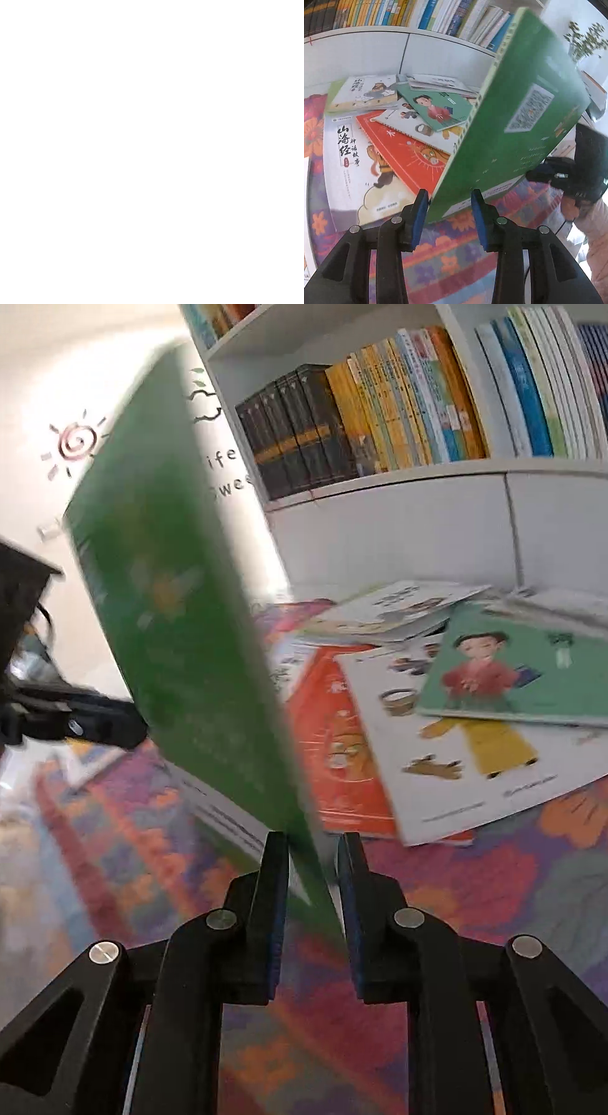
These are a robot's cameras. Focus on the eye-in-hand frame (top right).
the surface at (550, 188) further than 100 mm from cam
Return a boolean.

true

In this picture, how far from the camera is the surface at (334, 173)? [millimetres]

156 mm

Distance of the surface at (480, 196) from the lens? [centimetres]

10 cm

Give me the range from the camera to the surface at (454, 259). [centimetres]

16 cm

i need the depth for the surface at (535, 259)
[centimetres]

5 cm

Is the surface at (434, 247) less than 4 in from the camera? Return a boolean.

false

